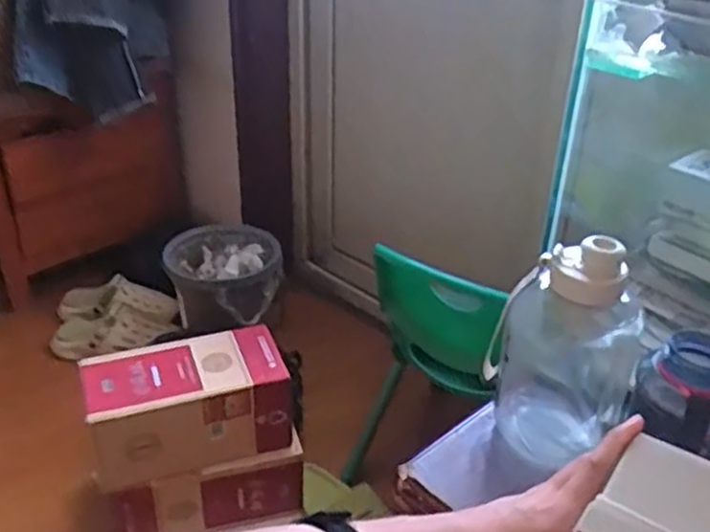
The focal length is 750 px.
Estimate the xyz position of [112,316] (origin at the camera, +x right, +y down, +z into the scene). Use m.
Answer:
(-0.517, 0.107, 1.596)

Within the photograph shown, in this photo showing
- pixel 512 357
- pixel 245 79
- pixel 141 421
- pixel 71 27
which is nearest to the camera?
pixel 512 357

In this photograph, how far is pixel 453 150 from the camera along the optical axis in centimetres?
175.8

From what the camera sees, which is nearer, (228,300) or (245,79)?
(228,300)

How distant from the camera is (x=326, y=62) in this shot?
169.7cm

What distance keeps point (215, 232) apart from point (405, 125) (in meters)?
0.523

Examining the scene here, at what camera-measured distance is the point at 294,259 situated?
1980 millimetres

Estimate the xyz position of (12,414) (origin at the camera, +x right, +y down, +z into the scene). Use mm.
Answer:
(-671, 292, 1467)

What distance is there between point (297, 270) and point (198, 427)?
3.161 ft

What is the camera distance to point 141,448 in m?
1.022

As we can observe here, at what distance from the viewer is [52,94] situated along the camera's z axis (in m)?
1.477

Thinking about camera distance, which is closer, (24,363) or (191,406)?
(191,406)

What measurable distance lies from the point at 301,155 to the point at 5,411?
0.876 metres

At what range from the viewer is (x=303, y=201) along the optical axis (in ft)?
6.302

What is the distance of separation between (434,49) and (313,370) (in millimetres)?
789

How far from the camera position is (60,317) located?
166.5cm

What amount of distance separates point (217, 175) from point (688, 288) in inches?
51.00

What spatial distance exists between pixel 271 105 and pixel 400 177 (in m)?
0.354

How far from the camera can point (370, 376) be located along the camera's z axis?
1754mm

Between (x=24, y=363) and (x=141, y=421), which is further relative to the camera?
(x=24, y=363)

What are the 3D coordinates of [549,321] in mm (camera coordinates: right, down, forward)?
(190, 55, 731)

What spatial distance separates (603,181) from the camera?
119.0 cm

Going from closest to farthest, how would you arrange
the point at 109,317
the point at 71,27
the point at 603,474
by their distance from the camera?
the point at 603,474 < the point at 71,27 < the point at 109,317
